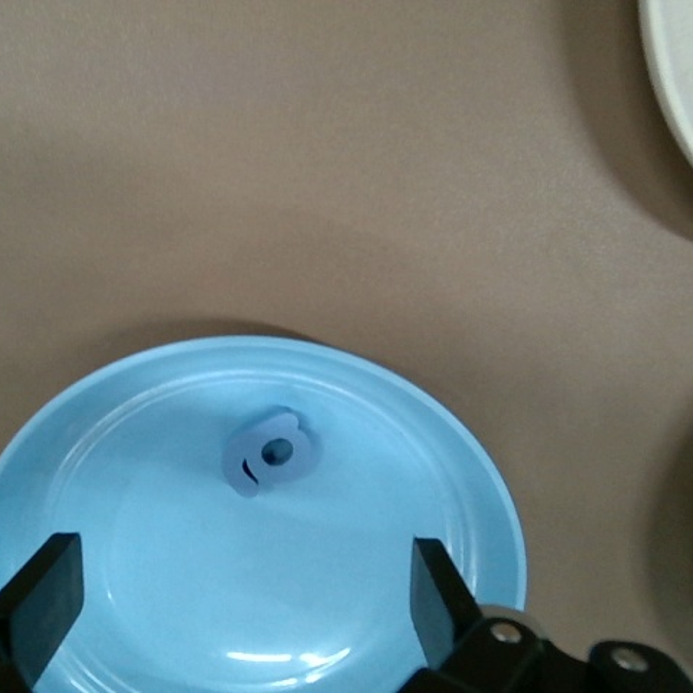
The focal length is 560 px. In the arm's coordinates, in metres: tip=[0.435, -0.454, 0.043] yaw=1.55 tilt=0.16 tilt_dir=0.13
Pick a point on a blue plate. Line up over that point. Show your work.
Blue plate: at (223, 591)
Going straight down, the gripper lands at: (252, 495)
Offset right in the picture ≈ -0.013 m
Offset up in the picture ≈ -0.045 m
Picture right, in the arm's axes = (cos(yaw), sin(yaw)) = (cos(1.55), sin(1.55)) = (0.021, 1.000)
Picture up, in the arm's axes = (-sin(yaw), cos(yaw)) = (-1.000, 0.021)
Move = offset right × picture right + offset up × picture up = -0.013 × (0.021, 1.000) + (-0.045) × (-1.000, 0.021) = (0.045, -0.014) m
Goal = tip + move = (0.435, -0.454) + (0.045, -0.014) = (0.480, -0.468) m
Length of the move = √(0.045² + (-0.014)²) = 0.047 m
Lined up to begin with (within 0.02 m)? 0.047 ≥ 0.02, so no
